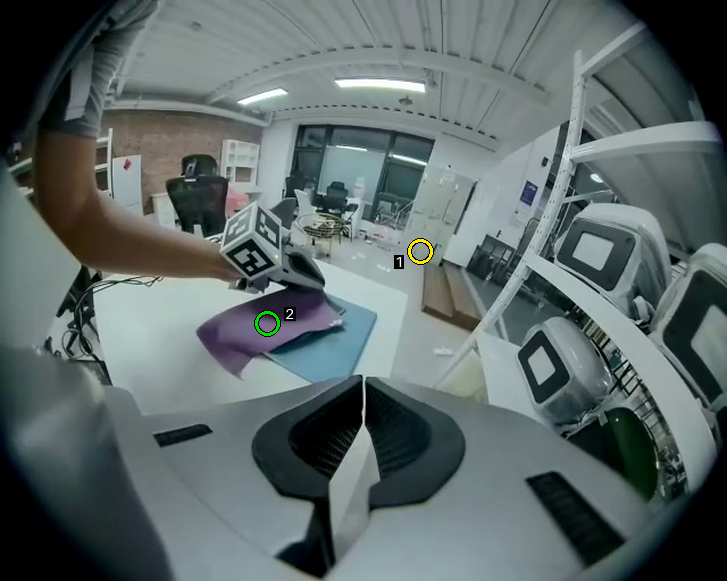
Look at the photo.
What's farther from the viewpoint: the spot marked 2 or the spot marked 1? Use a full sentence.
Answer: From the camera's viewpoint, the farther of the spot marked 2 and the spot marked 1 is the spot marked 1.
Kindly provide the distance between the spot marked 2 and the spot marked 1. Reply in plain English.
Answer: Straight-line distance, the spot marked 2 to the spot marked 1: 338.3 cm.
